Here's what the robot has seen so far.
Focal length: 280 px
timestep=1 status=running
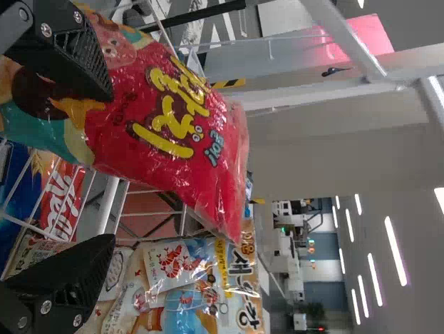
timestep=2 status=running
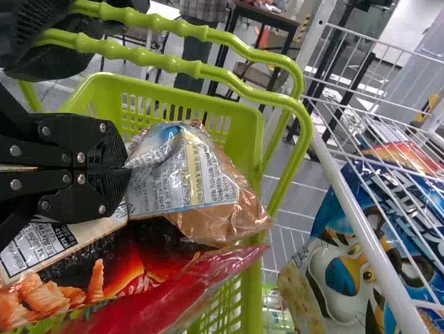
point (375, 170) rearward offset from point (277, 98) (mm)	199
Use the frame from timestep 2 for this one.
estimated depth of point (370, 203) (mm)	375
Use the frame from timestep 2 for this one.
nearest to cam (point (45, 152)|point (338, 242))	point (45, 152)
